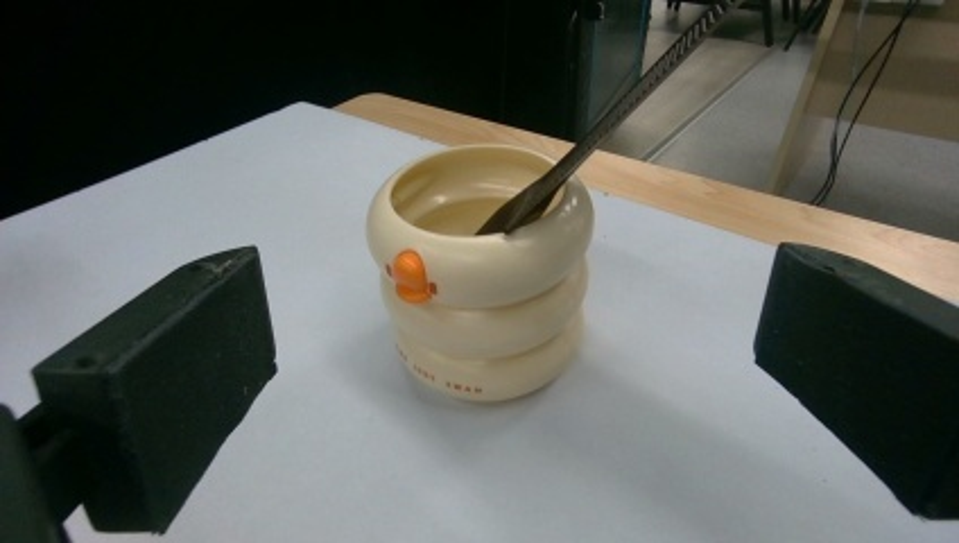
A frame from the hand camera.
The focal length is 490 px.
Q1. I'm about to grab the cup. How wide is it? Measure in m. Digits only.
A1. 0.095

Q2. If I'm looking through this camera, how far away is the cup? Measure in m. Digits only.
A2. 0.192

